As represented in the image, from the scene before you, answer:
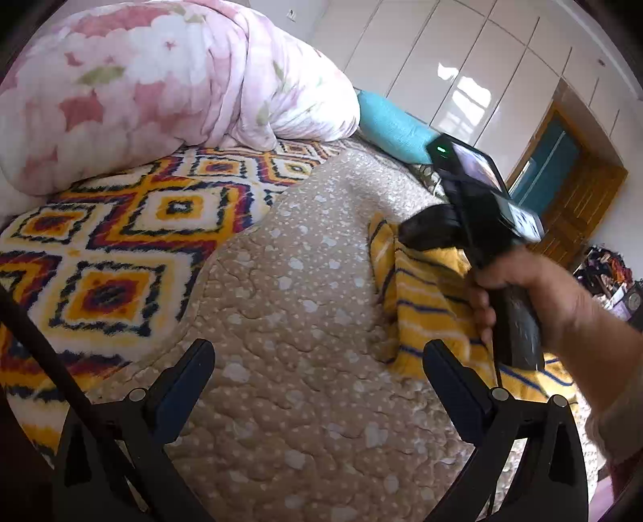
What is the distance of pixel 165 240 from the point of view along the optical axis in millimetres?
188

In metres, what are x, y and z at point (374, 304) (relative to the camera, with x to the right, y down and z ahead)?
(0.051, 0.032, 0.226)

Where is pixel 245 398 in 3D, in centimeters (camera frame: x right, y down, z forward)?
(-4.1, 7.1, 11.9)

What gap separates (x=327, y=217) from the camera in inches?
11.82

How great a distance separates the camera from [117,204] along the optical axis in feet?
0.618

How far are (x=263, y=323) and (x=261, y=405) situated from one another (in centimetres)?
6.1

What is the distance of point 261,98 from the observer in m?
0.286

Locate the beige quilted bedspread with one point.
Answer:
(306, 289)

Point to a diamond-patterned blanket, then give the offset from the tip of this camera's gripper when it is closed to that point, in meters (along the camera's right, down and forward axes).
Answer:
(121, 225), offset (-0.187, -0.077, 0.045)

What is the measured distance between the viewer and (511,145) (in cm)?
151.5

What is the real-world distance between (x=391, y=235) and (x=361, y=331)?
129mm

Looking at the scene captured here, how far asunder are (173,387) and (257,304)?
110 mm

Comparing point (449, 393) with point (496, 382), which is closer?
point (449, 393)

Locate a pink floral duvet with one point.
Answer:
(153, 80)

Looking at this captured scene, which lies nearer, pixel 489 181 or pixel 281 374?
pixel 281 374

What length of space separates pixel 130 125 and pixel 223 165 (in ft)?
0.521

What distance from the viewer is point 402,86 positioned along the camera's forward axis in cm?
156.5

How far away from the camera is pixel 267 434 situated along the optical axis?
10.6cm

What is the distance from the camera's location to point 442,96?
1.507 meters

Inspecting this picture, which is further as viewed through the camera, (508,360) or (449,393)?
(508,360)
